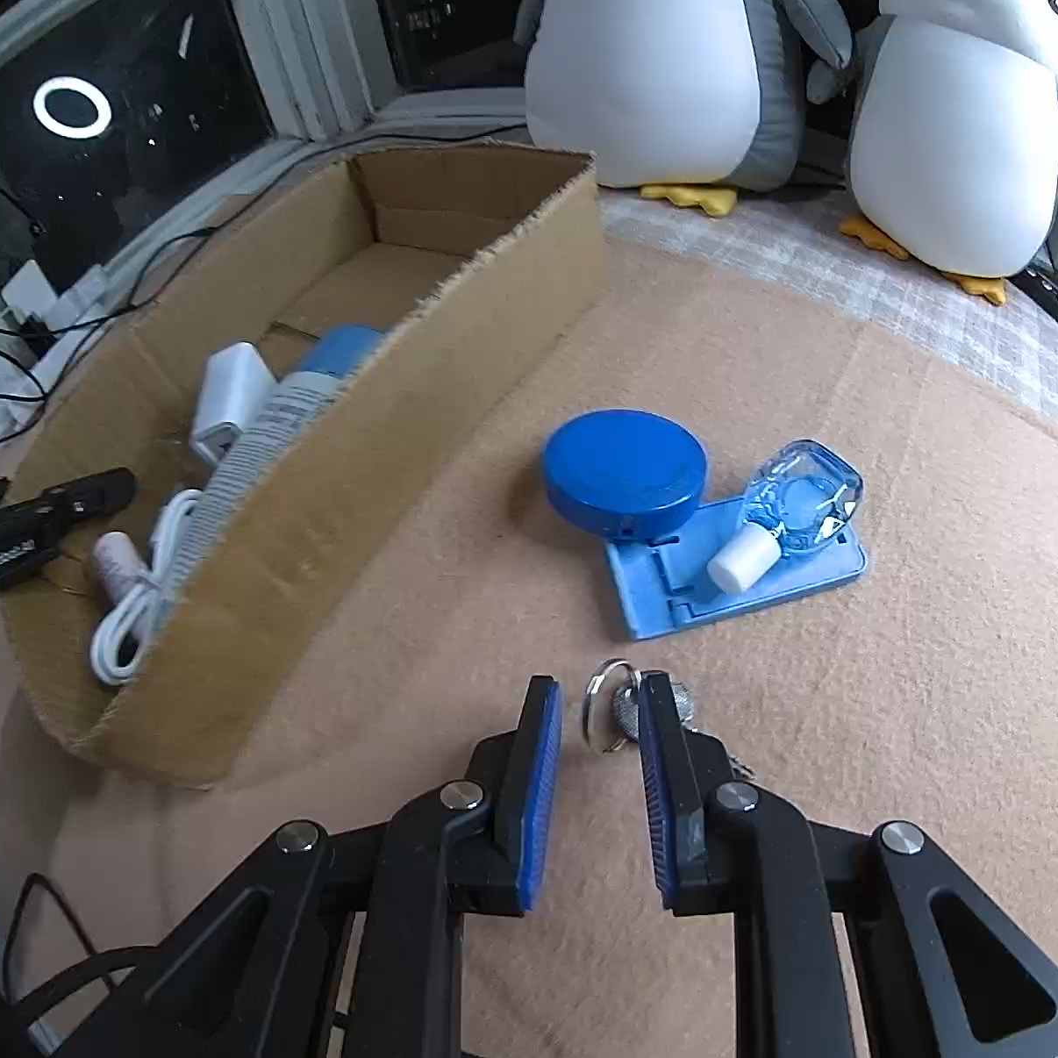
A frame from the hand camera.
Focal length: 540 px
Does the blue bottle stretch wider than 1.4 centimetres?
Options: Yes | No
Answer: Yes
The blue bottle — depth?
Options: 15 centimetres | 30 centimetres
Answer: 15 centimetres
